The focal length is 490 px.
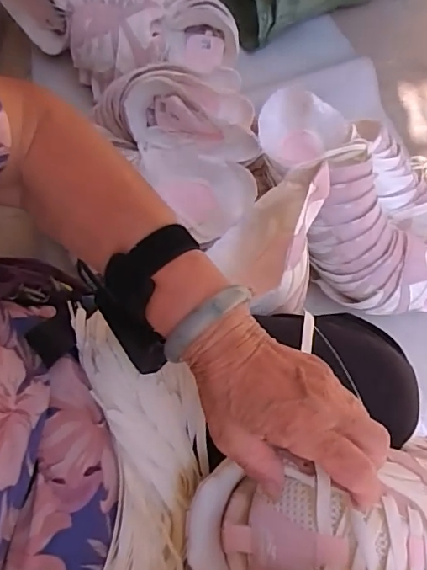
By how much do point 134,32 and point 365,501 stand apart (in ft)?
3.197

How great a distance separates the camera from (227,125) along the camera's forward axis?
2.478ft

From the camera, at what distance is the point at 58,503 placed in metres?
0.306

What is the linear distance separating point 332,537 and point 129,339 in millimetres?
178

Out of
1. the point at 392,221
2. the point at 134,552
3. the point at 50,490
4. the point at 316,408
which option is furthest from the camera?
the point at 392,221

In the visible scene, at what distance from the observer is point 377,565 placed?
0.921ft

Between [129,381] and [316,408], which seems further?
[129,381]

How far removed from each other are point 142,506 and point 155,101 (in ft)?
2.195

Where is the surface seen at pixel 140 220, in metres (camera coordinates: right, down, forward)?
(-0.046, -0.041, 0.304)

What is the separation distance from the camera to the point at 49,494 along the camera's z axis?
0.303 metres

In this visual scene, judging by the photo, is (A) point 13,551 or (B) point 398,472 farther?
(B) point 398,472

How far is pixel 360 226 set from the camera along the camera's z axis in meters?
0.735

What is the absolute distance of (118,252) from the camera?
301mm

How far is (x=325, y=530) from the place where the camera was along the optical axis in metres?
0.294

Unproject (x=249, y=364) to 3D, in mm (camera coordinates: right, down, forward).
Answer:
(20, 45, 280)

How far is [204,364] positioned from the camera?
0.927 feet

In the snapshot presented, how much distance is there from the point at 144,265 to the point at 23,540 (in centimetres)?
17.7

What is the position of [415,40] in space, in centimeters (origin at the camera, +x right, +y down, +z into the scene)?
(54.3, -65.6, 130.9)

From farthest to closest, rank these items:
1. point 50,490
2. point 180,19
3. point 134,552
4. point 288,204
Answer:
point 180,19 → point 288,204 → point 134,552 → point 50,490

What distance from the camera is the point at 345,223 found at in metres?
0.729

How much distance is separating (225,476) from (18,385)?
15.8cm

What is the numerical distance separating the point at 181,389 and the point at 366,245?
47.6 cm

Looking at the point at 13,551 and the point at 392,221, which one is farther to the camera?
the point at 392,221
